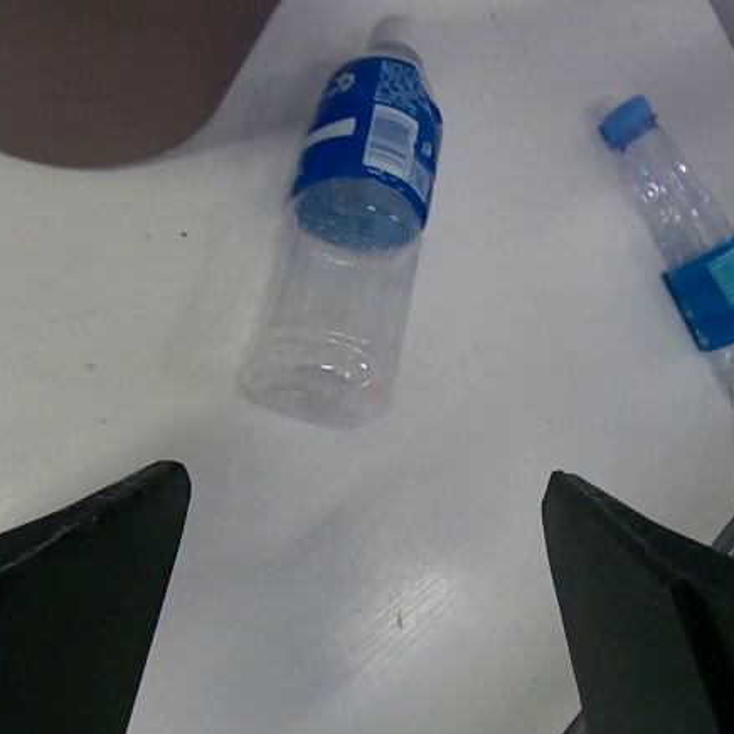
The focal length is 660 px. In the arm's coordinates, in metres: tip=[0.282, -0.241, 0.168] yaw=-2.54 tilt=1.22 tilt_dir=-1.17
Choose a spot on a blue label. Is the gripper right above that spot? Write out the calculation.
Blue label: at (731, 295)
Where the gripper would land: (199, 537)
Error right in the picture ~ 0.314 m
Error up in the picture ~ 0.168 m
Picture right, in the arm's axes = (cos(yaw), sin(yaw)) = (cos(-2.54), sin(-2.54)) = (-0.824, -0.566)
Picture up, in the arm's axes = (-sin(yaw), cos(yaw)) = (0.566, -0.824)
Move = error right * picture right + error up * picture up = 0.314 * (-0.824, -0.566) + 0.168 * (0.566, -0.824) = (-0.164, -0.316) m
Goal = tip + move = (0.282, -0.241) + (-0.164, -0.316) = (0.118, -0.557) m
Length of the move = sqrt((-0.164)**2 + (-0.316)**2) = 0.356 m
Lined up (within 0.02 m)? 0.356 >= 0.02, so no
